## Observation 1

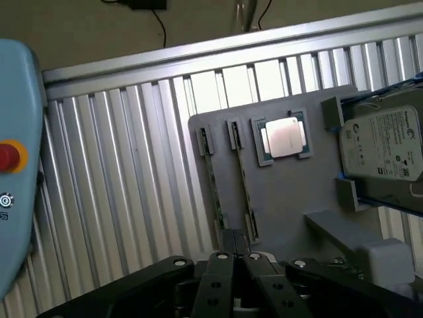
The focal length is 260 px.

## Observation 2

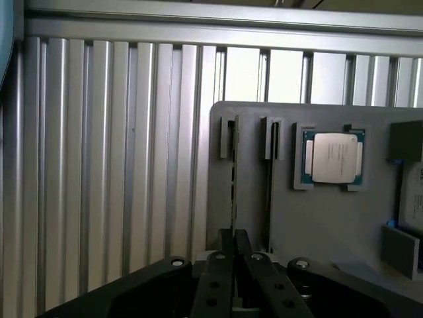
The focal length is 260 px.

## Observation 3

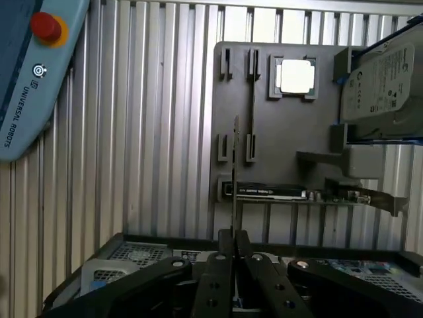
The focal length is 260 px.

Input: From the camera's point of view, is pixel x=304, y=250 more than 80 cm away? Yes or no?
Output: no
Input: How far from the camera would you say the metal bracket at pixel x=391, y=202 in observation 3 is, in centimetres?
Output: 24.3 cm
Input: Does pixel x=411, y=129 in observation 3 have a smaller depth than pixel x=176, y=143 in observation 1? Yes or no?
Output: yes
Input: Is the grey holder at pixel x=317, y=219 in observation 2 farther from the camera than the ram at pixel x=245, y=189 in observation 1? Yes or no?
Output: no
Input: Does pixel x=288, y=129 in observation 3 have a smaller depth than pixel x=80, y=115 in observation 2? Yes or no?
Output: no
